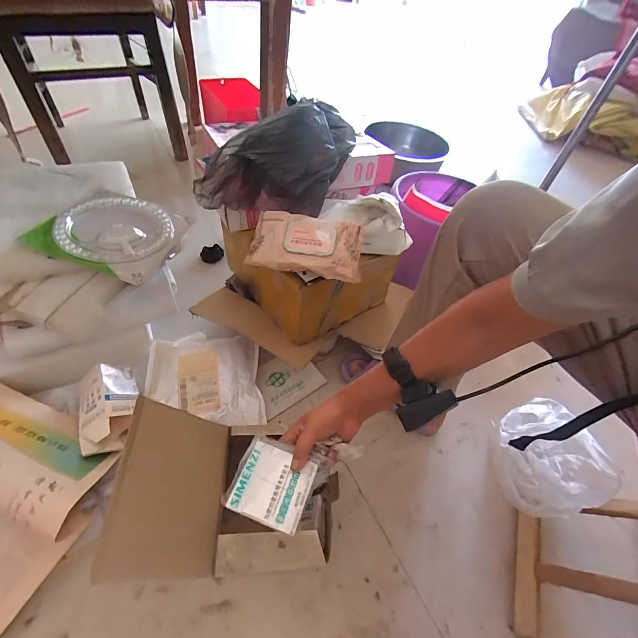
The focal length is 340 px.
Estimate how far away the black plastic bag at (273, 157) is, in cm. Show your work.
Opposite edges: (195, 197), (354, 131)
Real size ≈ 29.6 cm
Size in pixels = √((354 - 195)² + (197 - 131)²) = 172 px
Depth = focal length · real size / size in pixels = 340 · 29.6 / 172 = 58.5 cm
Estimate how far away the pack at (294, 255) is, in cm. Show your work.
Opposite edges: (252, 241), (360, 257)
Real size ≈ 17.8 cm
Size in pixels = √((360 - 252)² + (257 - 241)²) = 109 px
Depth = focal length · real size / size in pixels = 340 · 17.8 / 109 = 55.5 cm
